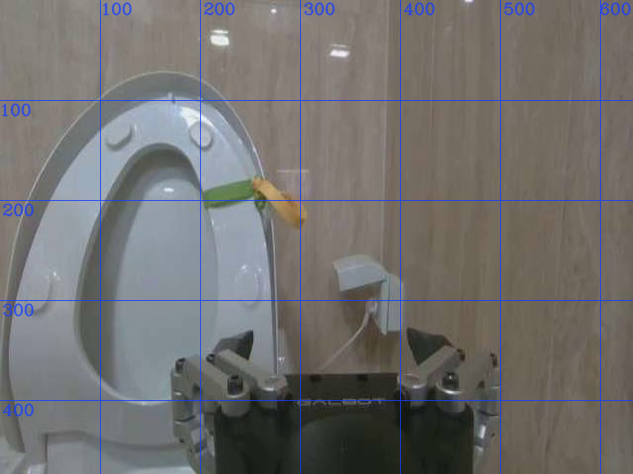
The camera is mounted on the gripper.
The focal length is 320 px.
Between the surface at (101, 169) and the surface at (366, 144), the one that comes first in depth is the surface at (101, 169).
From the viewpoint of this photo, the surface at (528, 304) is 38 centimetres away.
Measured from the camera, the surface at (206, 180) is 51 centimetres away.
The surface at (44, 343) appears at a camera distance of 43 centimetres.
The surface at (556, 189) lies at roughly 34 centimetres from the camera.
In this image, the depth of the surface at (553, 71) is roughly 35 centimetres.
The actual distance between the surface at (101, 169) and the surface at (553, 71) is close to 63 centimetres.
